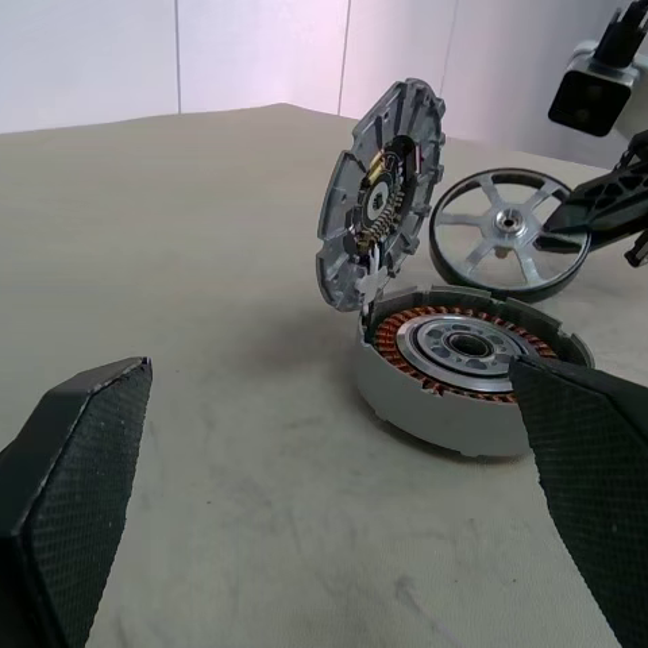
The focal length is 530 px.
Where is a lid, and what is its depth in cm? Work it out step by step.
Location: (386, 176)
Endpoints: (340, 309), (419, 80)
Apparent size = √((419 − 340)² + (309 − 80)²) = 242 px
True size ≈ 9.0 cm
Distance from the camera = focal length × true size / apparent size = 530 × 9.0 / 242 = 19.7 cm
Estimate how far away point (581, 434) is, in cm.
7.9
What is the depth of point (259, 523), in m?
0.174
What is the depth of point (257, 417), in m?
0.218
